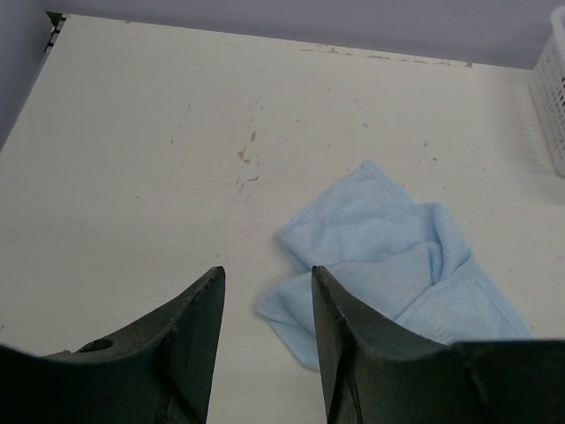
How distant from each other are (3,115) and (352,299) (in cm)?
55.5

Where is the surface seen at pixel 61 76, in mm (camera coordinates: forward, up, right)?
(481, 196, -321)

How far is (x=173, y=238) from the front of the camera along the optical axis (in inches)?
15.56

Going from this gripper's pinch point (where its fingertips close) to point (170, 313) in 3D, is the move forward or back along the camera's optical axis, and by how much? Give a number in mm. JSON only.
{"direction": "back", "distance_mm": 55}

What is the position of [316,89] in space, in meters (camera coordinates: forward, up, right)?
(0.515, 0.188, 0.042)

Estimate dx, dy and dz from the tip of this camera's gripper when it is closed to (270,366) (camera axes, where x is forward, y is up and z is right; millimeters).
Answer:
(200, -129, -10)

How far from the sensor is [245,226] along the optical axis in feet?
1.346

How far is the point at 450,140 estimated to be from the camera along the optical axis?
1.634 feet

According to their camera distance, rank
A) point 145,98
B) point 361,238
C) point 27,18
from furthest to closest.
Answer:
point 27,18 > point 145,98 > point 361,238

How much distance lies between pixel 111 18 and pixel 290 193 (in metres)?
0.417

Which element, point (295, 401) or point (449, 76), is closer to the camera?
point (295, 401)

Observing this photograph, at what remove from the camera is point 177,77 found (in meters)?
0.499

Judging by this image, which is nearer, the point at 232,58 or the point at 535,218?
the point at 535,218

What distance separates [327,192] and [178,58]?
1.011 feet

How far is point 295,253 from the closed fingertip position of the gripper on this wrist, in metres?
0.255

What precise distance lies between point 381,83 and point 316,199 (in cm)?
23.6

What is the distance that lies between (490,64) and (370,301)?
47.6cm

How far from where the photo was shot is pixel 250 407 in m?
0.331

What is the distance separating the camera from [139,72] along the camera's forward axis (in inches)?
19.56

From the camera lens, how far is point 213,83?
501 millimetres

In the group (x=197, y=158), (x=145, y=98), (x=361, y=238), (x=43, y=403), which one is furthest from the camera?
(x=145, y=98)

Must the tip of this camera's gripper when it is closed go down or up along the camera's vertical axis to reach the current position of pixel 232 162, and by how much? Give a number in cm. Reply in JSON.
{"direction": "up", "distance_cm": 9.3}

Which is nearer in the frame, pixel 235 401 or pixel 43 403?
pixel 43 403

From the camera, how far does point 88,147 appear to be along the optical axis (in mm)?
436

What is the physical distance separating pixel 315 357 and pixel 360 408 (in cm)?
31.6

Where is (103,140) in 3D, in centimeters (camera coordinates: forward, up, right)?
(44.3, 9.7, -24.0)

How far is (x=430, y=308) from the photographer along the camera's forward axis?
1.275 feet
